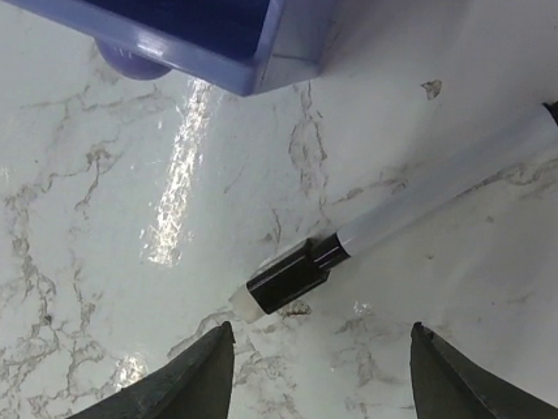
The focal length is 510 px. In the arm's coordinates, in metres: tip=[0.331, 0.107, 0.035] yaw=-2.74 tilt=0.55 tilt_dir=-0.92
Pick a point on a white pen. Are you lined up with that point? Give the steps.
White pen: pixel (296, 273)
Where the gripper would land: (332, 308)
Gap right in the picture ≈ -0.009 m
Gap up in the picture ≈ 0.015 m
Picture right, in the arm's axes = (cos(yaw), sin(yaw)) = (cos(-2.74), sin(-2.74)) = (-0.920, -0.391)
Picture up, in the arm's axes = (-sin(yaw), cos(yaw)) = (0.391, -0.920)
Move = gap right × picture right + gap up × picture up = -0.009 × (-0.920, -0.391) + 0.015 × (0.391, -0.920) = (0.014, -0.010) m
New position = tip + move = (0.331, 0.107) + (0.014, -0.010) = (0.345, 0.097) m
Distance to move = √(0.014² + (-0.010)²) = 0.017 m
Lined up (within 0.02 m)? 0.017 < 0.02, so yes
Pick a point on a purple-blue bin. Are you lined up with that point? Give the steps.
Purple-blue bin: pixel (249, 0)
Where the gripper would land: (332, 308)
Gap right in the picture ≈ -0.021 m
Gap up in the picture ≈ 0.091 m
Picture right, in the arm's axes = (cos(yaw), sin(yaw)) = (cos(-2.74), sin(-2.74)) = (-0.920, -0.391)
Picture up, in the arm's axes = (-sin(yaw), cos(yaw)) = (0.391, -0.920)
Move = gap right × picture right + gap up × picture up = -0.021 × (-0.920, -0.391) + 0.091 × (0.391, -0.920) = (0.055, -0.076) m
New position = tip + move = (0.331, 0.107) + (0.055, -0.076) = (0.386, 0.031) m
Distance to move = √(0.055² + (-0.076)²) = 0.094 m
Lined up (within 0.02 m)? 0.094 ≥ 0.02, so no
